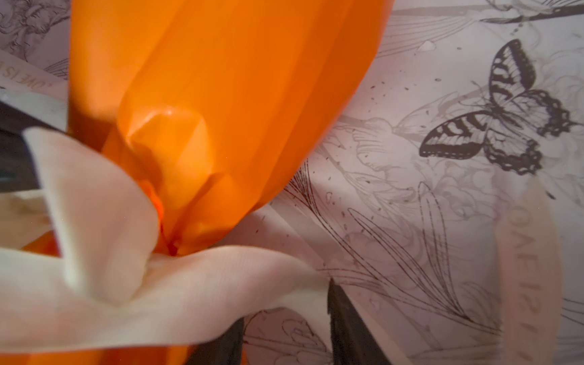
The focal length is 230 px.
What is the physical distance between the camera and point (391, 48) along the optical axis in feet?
0.475

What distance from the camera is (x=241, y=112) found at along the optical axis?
6.5 centimetres

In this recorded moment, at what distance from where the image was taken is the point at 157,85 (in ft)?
0.210

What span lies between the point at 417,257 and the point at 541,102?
11.0 centimetres

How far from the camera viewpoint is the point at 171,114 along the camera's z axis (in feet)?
0.214

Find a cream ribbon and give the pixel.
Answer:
[107,218]

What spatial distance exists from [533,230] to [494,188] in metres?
0.024

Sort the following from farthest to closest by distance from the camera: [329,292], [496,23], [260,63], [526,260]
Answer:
[496,23] → [526,260] → [329,292] → [260,63]

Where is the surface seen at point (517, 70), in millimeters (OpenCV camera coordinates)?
(133, -62, 136)

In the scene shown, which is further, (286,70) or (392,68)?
(392,68)

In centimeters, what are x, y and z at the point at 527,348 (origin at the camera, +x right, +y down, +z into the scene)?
(10.7, 7.0, 11.1)

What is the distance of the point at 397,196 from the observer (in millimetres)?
128

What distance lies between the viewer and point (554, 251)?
117 millimetres

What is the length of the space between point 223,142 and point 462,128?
5.33 inches

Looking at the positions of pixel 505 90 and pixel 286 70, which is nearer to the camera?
pixel 286 70

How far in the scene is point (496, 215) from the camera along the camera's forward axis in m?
0.122

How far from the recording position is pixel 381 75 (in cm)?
14.2

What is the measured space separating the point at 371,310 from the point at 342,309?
48 millimetres
